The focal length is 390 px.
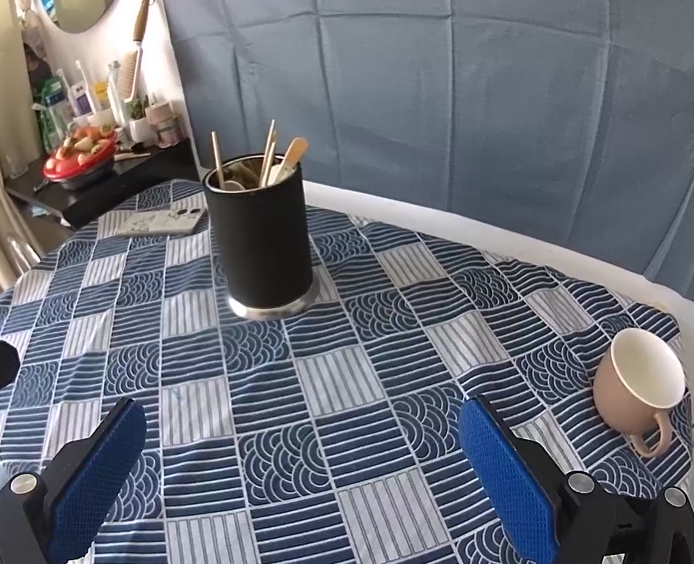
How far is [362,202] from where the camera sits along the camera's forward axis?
666 millimetres

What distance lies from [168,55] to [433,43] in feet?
1.908

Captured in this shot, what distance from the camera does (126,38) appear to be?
68.8 cm

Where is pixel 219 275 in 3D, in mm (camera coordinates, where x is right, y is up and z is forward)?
(-174, 9, 518)

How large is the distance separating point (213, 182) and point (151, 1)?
587 millimetres

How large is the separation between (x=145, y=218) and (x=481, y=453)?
2.288 ft

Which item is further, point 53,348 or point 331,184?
point 331,184

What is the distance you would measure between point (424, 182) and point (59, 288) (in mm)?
612

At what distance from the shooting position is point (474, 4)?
0.393 meters

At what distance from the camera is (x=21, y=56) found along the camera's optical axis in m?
0.767

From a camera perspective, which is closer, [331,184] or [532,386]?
[532,386]

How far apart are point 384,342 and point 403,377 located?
51 millimetres

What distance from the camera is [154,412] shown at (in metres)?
0.347

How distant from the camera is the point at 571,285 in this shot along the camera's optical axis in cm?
47.1

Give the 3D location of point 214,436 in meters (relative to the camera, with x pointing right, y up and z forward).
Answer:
(-0.120, -0.144, 0.330)

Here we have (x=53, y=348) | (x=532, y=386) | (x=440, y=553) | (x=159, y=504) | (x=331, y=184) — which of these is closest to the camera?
(x=440, y=553)

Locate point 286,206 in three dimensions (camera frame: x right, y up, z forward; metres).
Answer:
(-0.060, 0.076, 0.387)

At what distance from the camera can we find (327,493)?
291mm

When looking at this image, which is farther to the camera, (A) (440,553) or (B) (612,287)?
(B) (612,287)

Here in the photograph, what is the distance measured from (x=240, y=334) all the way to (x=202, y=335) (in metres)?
0.045

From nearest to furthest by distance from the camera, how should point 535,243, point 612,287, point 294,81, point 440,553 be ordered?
1. point 440,553
2. point 612,287
3. point 535,243
4. point 294,81

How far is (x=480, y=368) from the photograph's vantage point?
14.93 inches

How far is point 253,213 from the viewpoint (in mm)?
372
